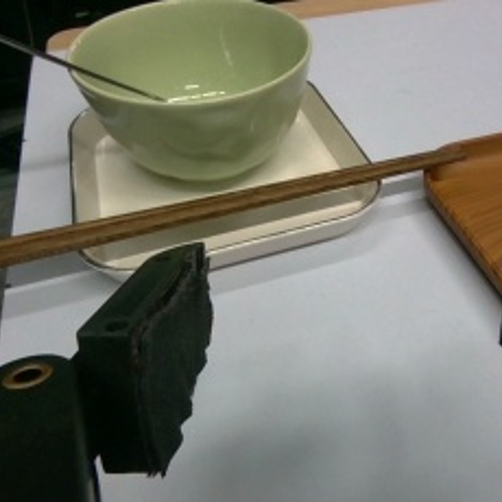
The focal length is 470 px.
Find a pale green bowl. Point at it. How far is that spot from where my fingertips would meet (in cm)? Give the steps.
Where the fingertips would meet: at (357, 289), depth ≈ 11.2 cm
Pale green bowl: at (212, 53), depth ≈ 28.6 cm
Forward = object depth - fingertip depth = 28.6 - 11.2 = 17.4 cm
Right of the fingertips ≈ -7.1 cm
Down from the fingertips ≈ -13.3 cm
Straight-line distance = √(forward² + right² + down²) = √(17.4² + (-7.1)² + (-13.3)²) = 23.0 cm
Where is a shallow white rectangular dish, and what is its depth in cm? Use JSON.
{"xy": [116, 188], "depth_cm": 25.9}
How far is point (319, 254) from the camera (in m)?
0.229
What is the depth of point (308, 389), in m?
0.181
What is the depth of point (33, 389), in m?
0.063
